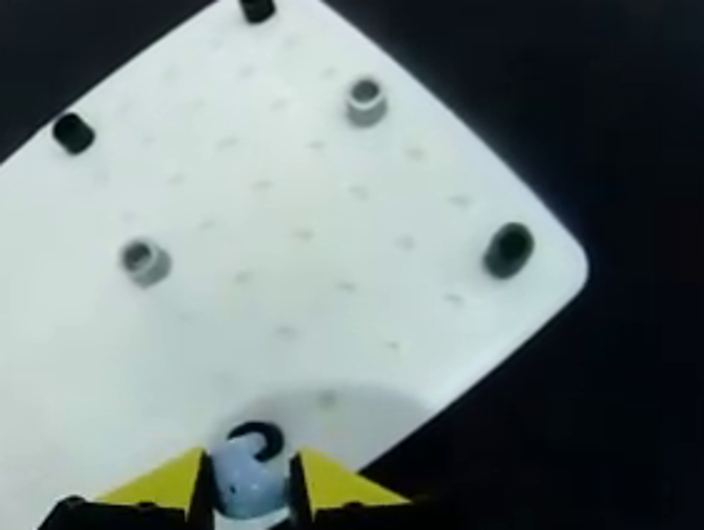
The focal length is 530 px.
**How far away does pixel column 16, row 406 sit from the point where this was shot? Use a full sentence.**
From where the picture was taken, pixel column 16, row 406 is about 0.133 m away.

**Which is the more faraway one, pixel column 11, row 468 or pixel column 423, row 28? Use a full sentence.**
Seen from the camera, of pixel column 11, row 468 and pixel column 423, row 28 the further one is pixel column 423, row 28.

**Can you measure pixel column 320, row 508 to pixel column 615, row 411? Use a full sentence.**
The direct distance between pixel column 320, row 508 and pixel column 615, row 411 works out to 0.081 m.

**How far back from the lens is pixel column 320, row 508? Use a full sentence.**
In camera coordinates, pixel column 320, row 508 has a depth of 0.096 m.

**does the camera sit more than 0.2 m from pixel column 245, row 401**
No

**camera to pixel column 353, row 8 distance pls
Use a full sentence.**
The z-distance from the camera to pixel column 353, row 8 is 0.175 m.

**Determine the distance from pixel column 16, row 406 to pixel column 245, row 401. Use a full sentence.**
The estimated distance from pixel column 245, row 401 to pixel column 16, row 406 is 0.075 m.

